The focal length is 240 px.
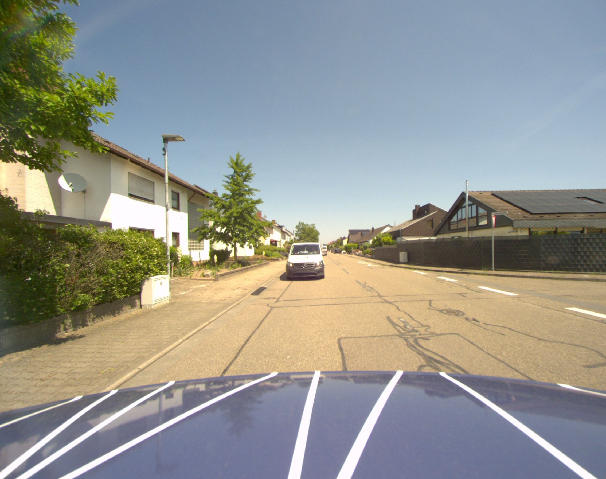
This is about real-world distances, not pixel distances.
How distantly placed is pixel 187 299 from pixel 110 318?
271 cm

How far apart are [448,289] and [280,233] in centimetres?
5632

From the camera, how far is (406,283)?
33.7 feet

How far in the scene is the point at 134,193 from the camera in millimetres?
13447

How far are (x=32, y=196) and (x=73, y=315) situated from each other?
9909 millimetres

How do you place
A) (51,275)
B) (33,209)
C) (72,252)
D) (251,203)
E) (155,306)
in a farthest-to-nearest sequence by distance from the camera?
(251,203) > (33,209) > (155,306) > (51,275) > (72,252)

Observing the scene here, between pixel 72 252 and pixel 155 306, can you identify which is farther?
pixel 155 306

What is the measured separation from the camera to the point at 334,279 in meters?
12.3

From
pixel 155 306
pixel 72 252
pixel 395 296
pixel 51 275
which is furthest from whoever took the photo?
pixel 395 296

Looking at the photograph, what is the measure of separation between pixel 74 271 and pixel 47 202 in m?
9.98

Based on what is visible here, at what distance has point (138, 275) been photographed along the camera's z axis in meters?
6.51

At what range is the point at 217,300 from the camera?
794 centimetres

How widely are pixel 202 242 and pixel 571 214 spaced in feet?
97.7

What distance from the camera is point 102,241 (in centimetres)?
597

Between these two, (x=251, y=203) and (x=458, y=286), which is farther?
(x=251, y=203)

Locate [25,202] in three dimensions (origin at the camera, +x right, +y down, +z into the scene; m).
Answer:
(-11.14, -1.44, 10.68)

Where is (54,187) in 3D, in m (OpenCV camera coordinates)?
(-11.07, -2.30, 11.79)

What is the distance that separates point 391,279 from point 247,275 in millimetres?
8523

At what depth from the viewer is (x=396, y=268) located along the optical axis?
1725cm

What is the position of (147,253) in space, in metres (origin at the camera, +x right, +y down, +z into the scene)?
(-4.02, 0.38, 6.61)

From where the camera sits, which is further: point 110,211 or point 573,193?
point 573,193

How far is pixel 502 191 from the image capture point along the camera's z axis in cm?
2244

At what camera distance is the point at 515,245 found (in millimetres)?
12035
